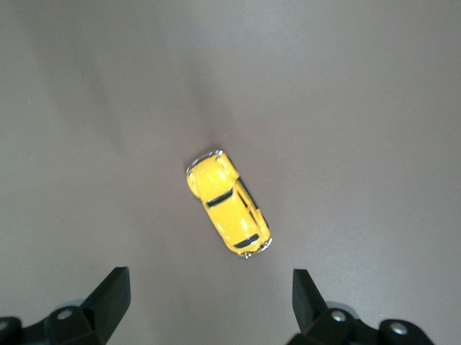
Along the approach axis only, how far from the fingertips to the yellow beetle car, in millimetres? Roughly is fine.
Approx. 87 millimetres
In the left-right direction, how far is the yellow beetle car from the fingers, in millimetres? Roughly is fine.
Right by 10 millimetres
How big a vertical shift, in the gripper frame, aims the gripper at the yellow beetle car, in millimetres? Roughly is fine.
Up by 22 millimetres
